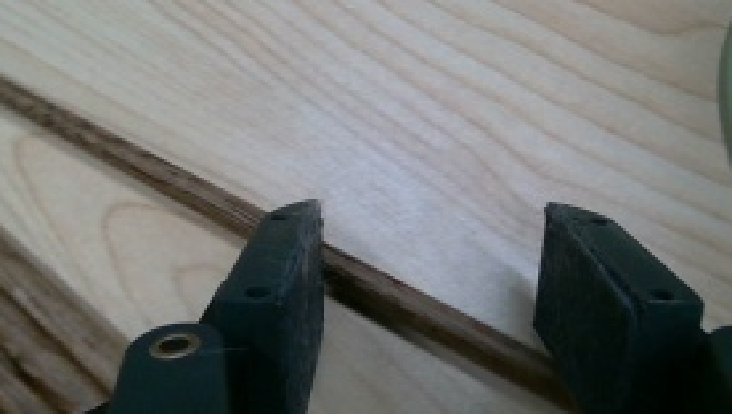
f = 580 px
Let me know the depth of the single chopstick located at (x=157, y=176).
From the lens, the single chopstick located at (x=157, y=176) is about 12.4 cm away.
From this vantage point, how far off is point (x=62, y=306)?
The z-distance from the camera to point (x=62, y=306) is 11.0 cm.
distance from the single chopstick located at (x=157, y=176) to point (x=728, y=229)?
A string stretched from the single chopstick located at (x=157, y=176) to point (x=728, y=229) would measure 11.9 cm.
